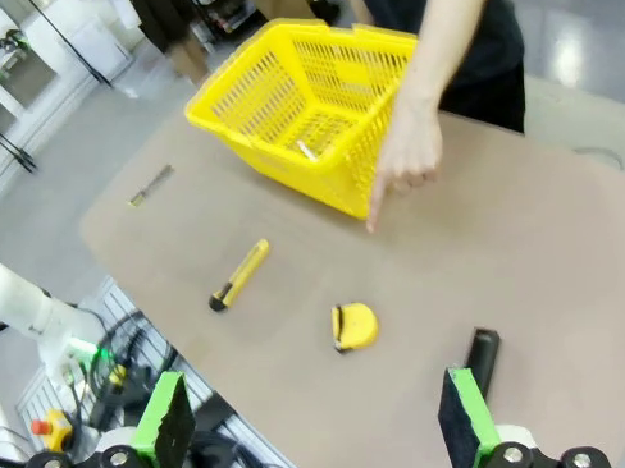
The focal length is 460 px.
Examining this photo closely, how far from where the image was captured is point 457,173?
0.697 metres

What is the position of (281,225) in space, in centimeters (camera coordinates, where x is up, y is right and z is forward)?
(1.4, -5.3, 79.0)

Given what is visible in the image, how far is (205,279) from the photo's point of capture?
79.6cm

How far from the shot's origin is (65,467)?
82mm

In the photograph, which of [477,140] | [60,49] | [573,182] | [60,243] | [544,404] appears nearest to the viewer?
[544,404]

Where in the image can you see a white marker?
[304, 151]

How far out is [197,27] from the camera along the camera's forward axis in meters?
2.941

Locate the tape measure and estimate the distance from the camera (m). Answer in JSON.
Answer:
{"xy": [354, 326], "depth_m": 0.606}

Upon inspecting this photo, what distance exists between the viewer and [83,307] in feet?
3.654

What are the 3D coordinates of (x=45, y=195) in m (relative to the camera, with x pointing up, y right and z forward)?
(0.300, -2.022, 3.132)

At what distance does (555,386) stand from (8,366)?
287.3 cm

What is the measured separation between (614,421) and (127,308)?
3.318 feet

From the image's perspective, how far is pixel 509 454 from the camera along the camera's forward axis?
8.9cm

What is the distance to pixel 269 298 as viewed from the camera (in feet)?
2.360

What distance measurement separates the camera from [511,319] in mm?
545

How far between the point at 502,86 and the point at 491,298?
475mm

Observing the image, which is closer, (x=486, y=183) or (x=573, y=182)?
(x=573, y=182)

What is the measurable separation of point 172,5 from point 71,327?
1783 mm

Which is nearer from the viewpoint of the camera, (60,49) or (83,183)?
(83,183)
